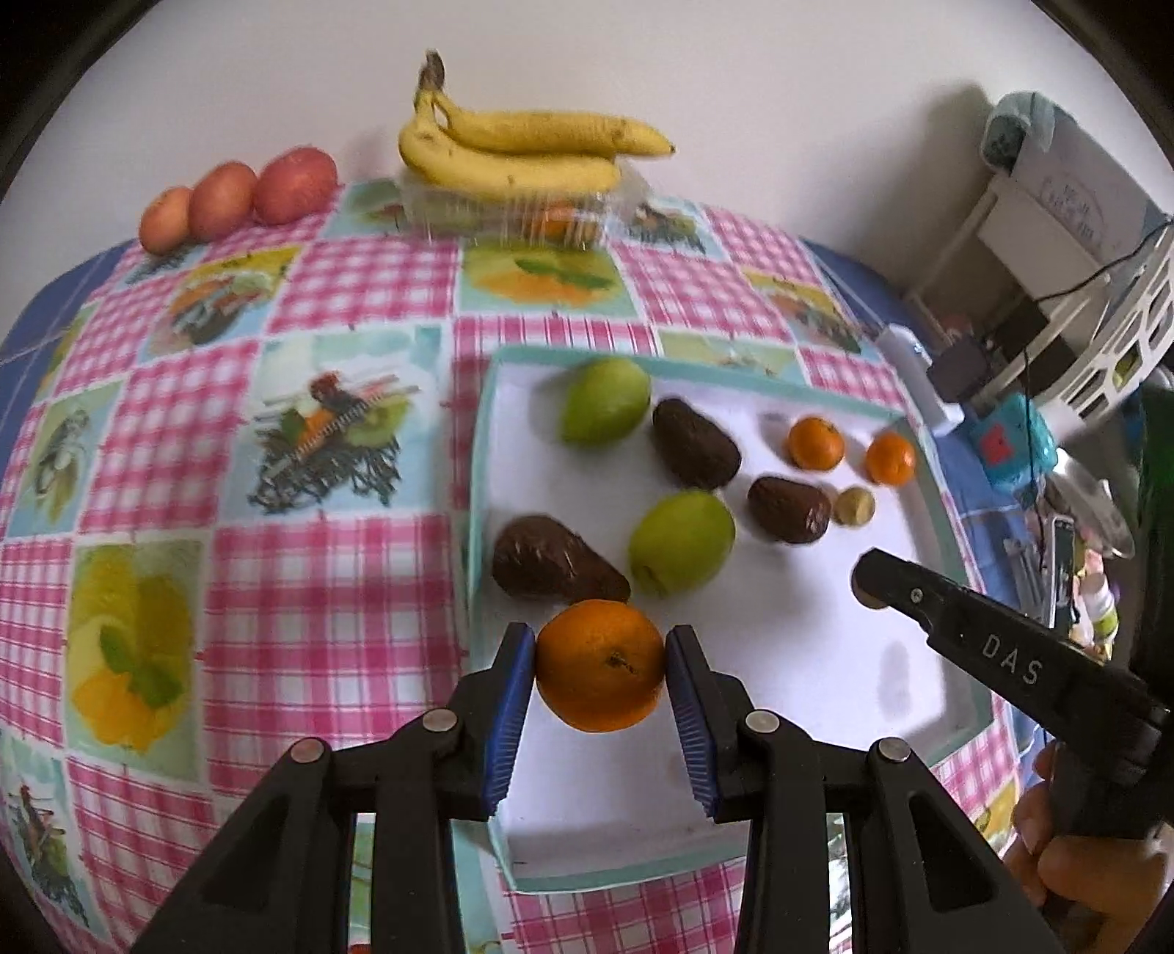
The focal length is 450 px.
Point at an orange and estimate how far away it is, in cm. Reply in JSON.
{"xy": [601, 654], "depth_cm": 11.3}
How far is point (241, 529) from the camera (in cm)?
16.3
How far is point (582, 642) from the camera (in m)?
0.115
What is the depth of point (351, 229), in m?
0.273
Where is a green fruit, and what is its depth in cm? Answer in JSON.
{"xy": [682, 541], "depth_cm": 17.2}
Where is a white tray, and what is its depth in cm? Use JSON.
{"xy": [605, 809], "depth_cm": 15.1}
